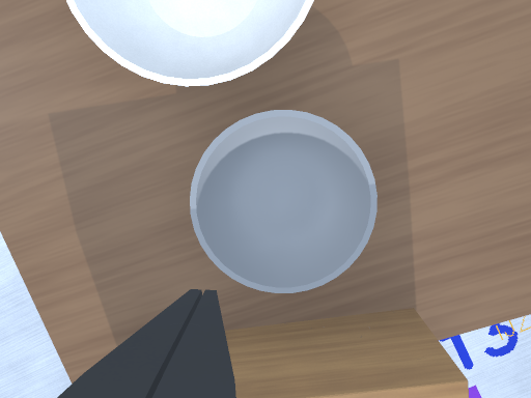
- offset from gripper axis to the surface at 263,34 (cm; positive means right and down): [2, -9]
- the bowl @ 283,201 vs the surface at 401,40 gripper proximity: bowl @ 283,201
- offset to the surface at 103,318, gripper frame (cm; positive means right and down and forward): [-8, 6, 10]
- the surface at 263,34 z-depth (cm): 18
